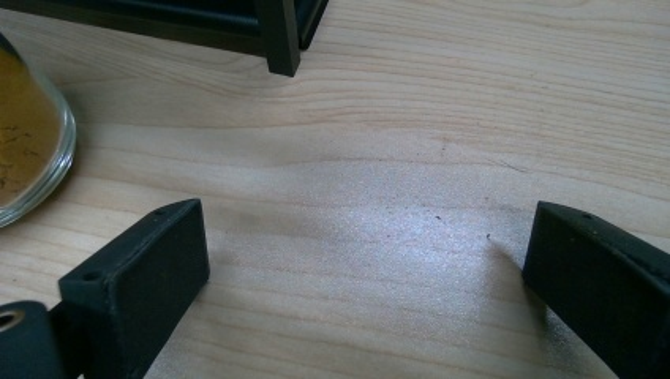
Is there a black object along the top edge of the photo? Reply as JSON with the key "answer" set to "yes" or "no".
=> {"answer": "yes"}
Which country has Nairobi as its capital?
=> Kenya
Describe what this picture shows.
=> A gripper's two dark jaws are held over a pale wood-grain surface, with part of a round clear-rimmed container at the left and a black frame-like object at the top.
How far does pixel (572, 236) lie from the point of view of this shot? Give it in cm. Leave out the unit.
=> 8
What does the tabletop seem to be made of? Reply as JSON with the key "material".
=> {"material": "wood or wood-look laminate"}
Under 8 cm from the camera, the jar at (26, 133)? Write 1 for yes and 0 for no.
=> 0
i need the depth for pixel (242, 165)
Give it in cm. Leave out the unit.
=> 16
